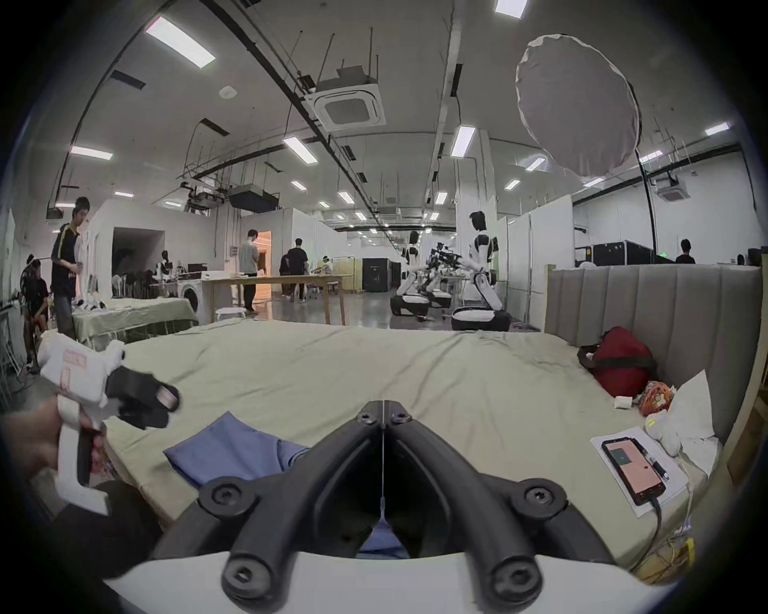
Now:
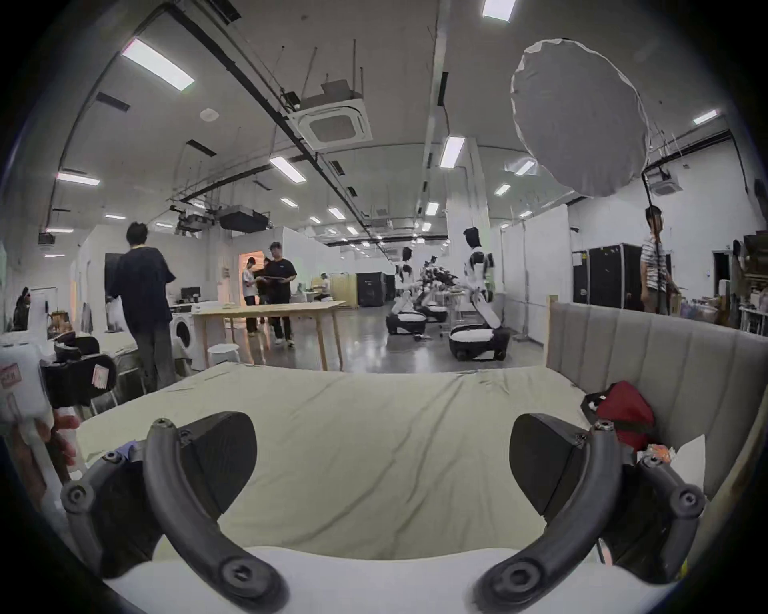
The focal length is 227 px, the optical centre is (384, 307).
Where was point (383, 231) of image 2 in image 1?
[391, 218]
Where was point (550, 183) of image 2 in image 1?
[560, 182]
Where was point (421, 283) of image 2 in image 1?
[426, 269]
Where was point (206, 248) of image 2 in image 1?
[215, 226]
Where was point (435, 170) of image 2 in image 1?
[445, 160]
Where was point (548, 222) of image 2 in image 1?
[553, 214]
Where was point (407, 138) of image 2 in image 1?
[419, 127]
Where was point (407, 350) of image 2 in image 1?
[409, 329]
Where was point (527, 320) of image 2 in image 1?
[529, 308]
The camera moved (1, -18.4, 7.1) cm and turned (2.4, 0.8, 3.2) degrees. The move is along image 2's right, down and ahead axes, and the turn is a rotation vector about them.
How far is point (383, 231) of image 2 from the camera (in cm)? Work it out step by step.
Same point in image 1: (391, 218)
Lens distortion: small
Corrected for the turn = (391, 218) rotated by (-2.4, -0.8, -3.2) degrees = (383, 229)
Parallax in y = 229 − 231 = -2 px, too small to triangulate
Depth ≈ 836.9 cm
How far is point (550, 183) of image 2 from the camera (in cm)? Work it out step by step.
Same point in image 1: (560, 182)
Lens distortion: too large to triangulate
Depth ≈ 629.4 cm
